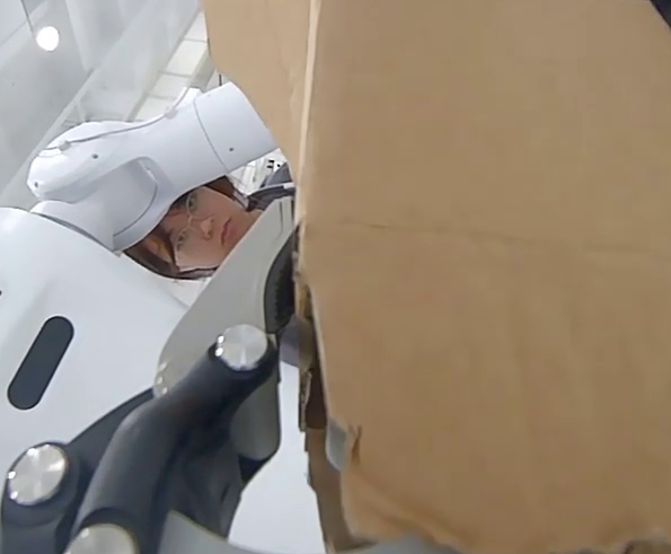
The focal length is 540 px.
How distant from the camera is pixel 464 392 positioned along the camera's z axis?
65mm

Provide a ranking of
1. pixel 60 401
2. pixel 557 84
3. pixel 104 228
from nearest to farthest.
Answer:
1. pixel 557 84
2. pixel 60 401
3. pixel 104 228

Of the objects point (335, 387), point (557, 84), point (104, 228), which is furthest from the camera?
point (104, 228)

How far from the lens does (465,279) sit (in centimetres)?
7.1

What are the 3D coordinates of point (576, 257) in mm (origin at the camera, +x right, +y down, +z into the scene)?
(33, -3, 73)

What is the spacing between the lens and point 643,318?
2.72 inches

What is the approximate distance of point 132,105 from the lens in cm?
562.6

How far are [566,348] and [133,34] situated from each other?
252.64 inches

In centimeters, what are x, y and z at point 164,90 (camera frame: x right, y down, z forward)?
(-196.8, -212.3, 585.9)

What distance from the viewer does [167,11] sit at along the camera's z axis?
230.87 inches

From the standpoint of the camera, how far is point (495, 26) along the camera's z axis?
0.328 ft

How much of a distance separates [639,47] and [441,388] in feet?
0.262

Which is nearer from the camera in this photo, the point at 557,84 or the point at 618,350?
the point at 618,350

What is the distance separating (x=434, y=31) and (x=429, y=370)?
68mm

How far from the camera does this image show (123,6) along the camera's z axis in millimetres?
5263

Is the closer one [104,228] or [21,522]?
[21,522]

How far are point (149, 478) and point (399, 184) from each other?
0.169 feet

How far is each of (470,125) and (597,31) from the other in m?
0.041

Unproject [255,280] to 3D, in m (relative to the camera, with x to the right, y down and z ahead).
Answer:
(-0.015, 0.000, 0.098)

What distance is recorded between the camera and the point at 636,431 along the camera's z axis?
0.209ft

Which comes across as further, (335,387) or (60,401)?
(60,401)

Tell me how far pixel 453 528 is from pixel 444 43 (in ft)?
0.263

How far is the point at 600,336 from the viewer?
0.068m
